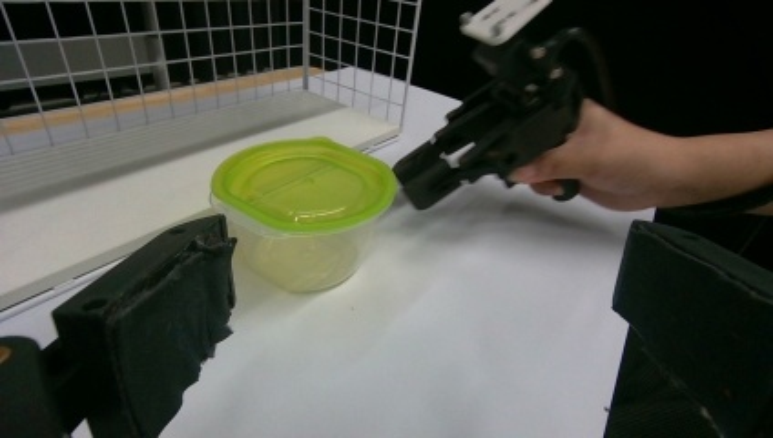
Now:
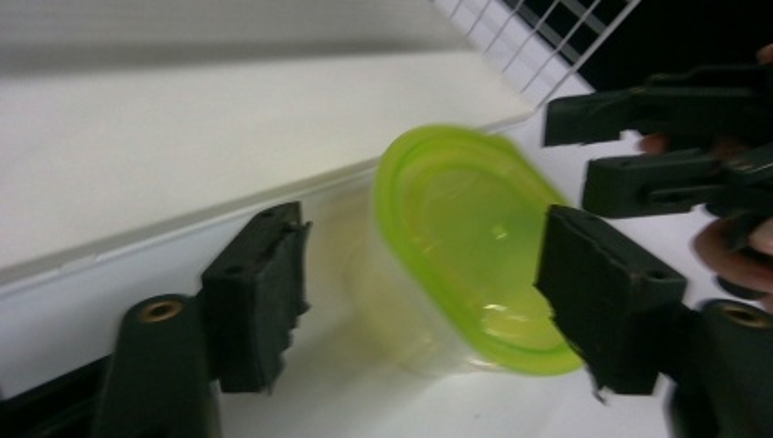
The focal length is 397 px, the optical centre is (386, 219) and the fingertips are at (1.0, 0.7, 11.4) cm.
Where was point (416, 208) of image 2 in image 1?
[247, 183]
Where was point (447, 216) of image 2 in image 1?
[271, 183]
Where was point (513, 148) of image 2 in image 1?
[325, 140]
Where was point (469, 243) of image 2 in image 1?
[287, 191]
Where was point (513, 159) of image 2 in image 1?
[325, 146]
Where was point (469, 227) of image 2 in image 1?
[288, 185]
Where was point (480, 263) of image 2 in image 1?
[296, 197]
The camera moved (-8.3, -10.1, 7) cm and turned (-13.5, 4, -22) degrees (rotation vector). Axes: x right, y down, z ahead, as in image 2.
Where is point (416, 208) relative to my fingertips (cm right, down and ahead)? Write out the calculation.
Match in image 1: (247, 183)
Lens distortion: small
Corrected for the turn = (247, 183) rotated by (13.5, -4, 22) degrees = (250, 23)
Disparity in y = 23 - 208 = -185 px
Pixels from centre = 23 - 219 = -196 px
Depth = (focal length × move down - pixels from centre × move ahead) / disparity = (397 × (-10.1) - (-196) × 7) / (-185) = (-4009.7 - (-1372)) / (-185) = -2637.7 / (-185) = 14.3 cm
Right of the camera = (x - centre x) × depth / focal length = (416 - 386) × 14.3 / 397 = 1.1 cm
Down from the camera = (y - centre y) × depth / focal length = (208 - 219) × 14.3 / 397 = -0.4 cm
Offset = (right, down, depth) - fingertips = (1.1, -0.4, 14.3) - (1.0, 0.7, 11.4) = (0.1, -1.1, 2.9) cm
Is that point where the fingertips would close? no
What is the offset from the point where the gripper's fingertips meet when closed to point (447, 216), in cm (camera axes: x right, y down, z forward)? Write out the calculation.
Match in image 1: (271, 183)
Lens distortion: small
Corrected for the turn = (271, 183) rotated by (13.5, -4, 22) degrees = (275, 34)
Disparity in y = 34 - 216 = -182 px
Pixels from centre = 34 - 219 = -185 px
Depth = (focal length × move down - pixels from centre × move ahead) / disparity = (397 × (-10.1) - (-185) × 7) / (-182) = (-4009.7 - (-1295)) / (-182) = -2714.7 / (-182) = 14.9 cm
Right of the camera = (x - centre x) × depth / focal length = (447 - 386) × 14.9 / 397 = 2.3 cm
Down from the camera = (y - centre y) × depth / focal length = (216 - 219) × 14.9 / 397 = -0.1 cm
Offset = (right, down, depth) - fingertips = (2.3, -0.1, 14.9) - (1.0, 0.7, 11.4) = (1.3, -0.8, 3.5) cm
Is that point where the fingertips would close? no
